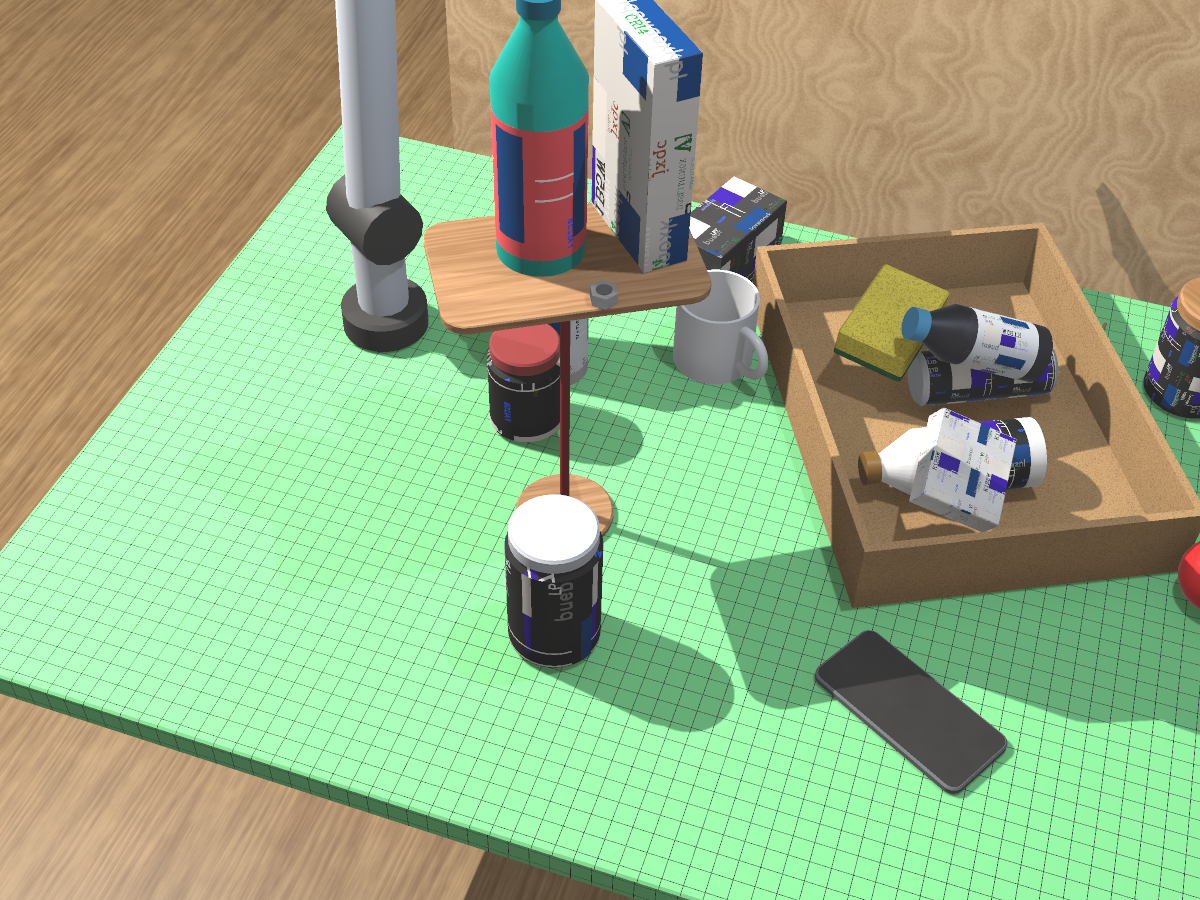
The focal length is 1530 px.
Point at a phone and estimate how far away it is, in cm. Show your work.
Pixel: (911, 711)
Opposite edges: (840, 649), (983, 770)
Size in the image = √((983 - 840)² + (770 - 649)²) = 187 px
True size ≈ 15.0 cm
Depth = focal length · true size / size in the image = 1530 · 15.0 / 187 = 122.7 cm
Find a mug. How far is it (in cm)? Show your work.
Pixel: (720, 342)
Opposite edges: (720, 270), (720, 383)
Size in the image = 383 - 270 = 113 px
True size ≈ 11.1 cm
Depth = focal length · true size / size in the image = 1530 · 11.1 / 113 = 150.3 cm
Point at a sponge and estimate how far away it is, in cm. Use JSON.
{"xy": [883, 322], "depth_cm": 143.7}
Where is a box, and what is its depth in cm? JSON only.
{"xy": [644, 129], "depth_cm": 106.7}
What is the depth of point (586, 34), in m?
1.990
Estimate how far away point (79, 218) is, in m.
2.757
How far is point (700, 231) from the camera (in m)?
1.540
